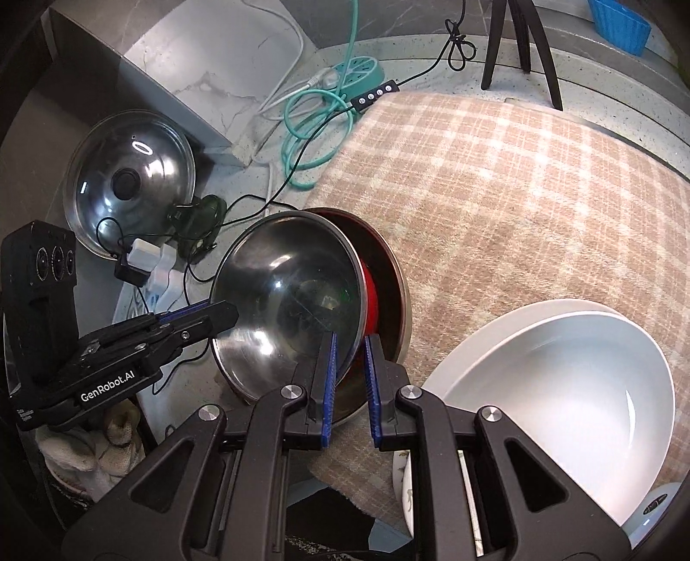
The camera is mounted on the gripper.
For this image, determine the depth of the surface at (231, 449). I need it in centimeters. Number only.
6.3
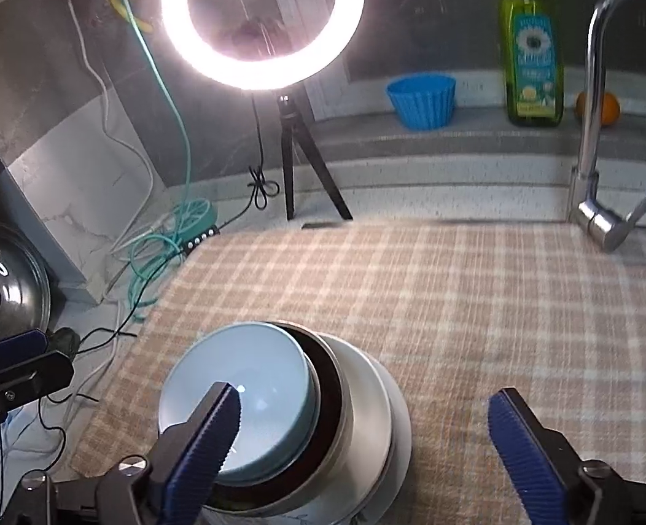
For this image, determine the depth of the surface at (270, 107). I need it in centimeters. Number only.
60.4
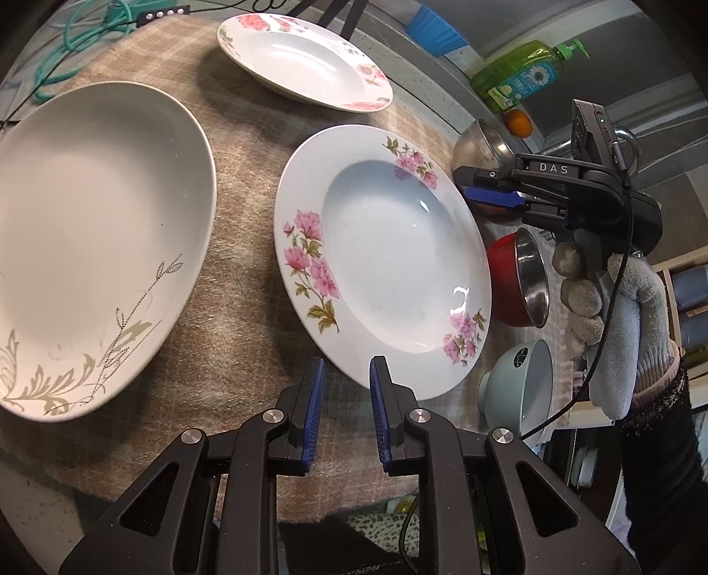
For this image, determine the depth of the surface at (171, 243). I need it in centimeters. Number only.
10.6
